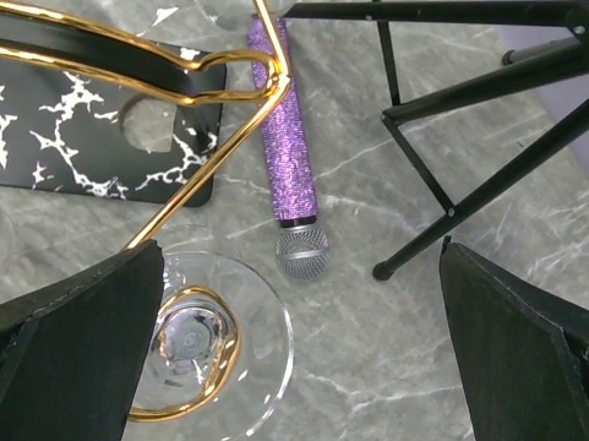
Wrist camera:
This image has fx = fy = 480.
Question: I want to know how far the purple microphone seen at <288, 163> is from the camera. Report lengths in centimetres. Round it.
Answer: around 43 centimeters

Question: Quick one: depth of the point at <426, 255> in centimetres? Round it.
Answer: around 52 centimeters

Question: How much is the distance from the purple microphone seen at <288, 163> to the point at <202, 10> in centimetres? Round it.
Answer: around 16 centimeters

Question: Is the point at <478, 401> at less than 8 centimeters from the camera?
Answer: no

